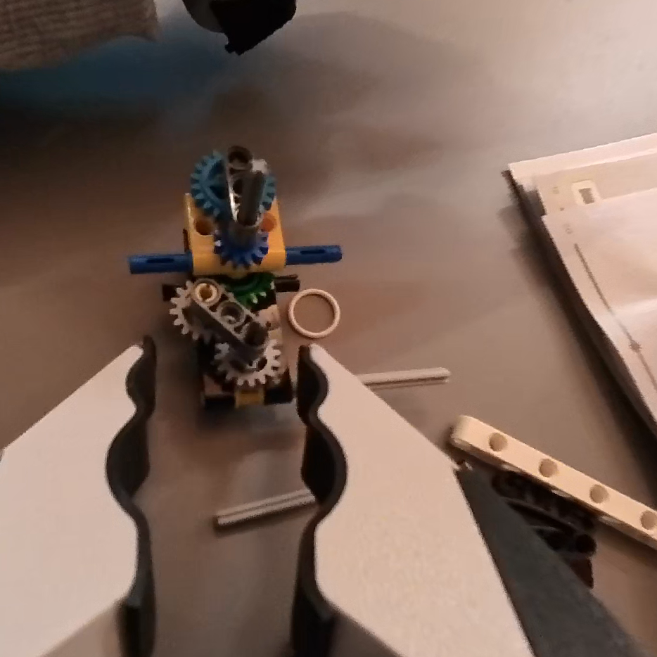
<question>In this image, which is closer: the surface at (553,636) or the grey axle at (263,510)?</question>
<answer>The surface at (553,636).</answer>
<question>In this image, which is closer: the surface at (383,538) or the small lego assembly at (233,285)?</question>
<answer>The surface at (383,538).</answer>
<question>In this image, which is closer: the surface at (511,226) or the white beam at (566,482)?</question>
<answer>The white beam at (566,482).</answer>
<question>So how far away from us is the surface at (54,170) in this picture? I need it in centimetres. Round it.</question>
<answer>Approximately 18cm.</answer>
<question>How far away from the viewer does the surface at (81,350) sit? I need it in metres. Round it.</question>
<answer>Approximately 0.16m.</answer>
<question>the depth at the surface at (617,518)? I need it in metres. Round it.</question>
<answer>Approximately 0.17m.</answer>
